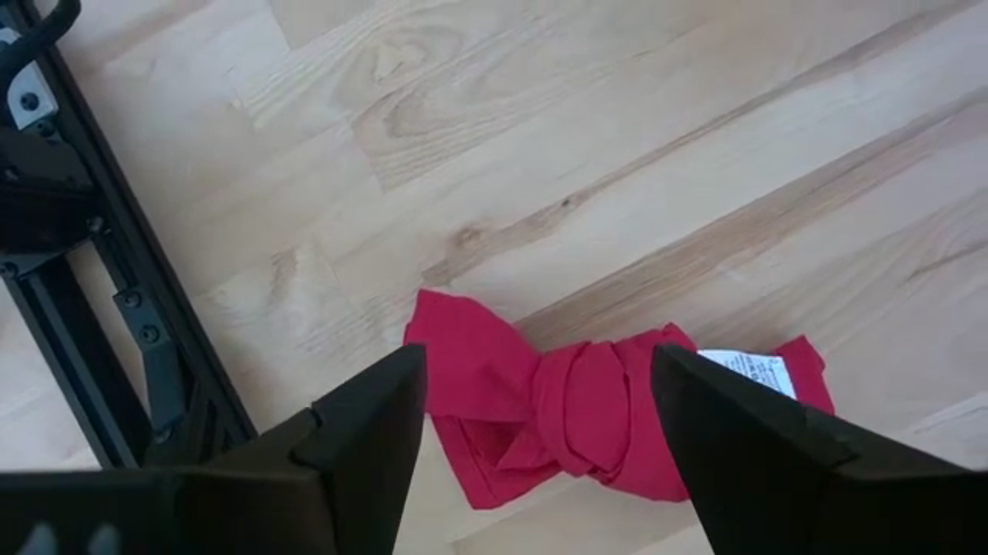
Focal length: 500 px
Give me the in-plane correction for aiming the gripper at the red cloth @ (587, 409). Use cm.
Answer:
2.9 centimetres to the right, then 7.4 centimetres down.
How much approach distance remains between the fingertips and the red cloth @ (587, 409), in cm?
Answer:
9.4 centimetres.
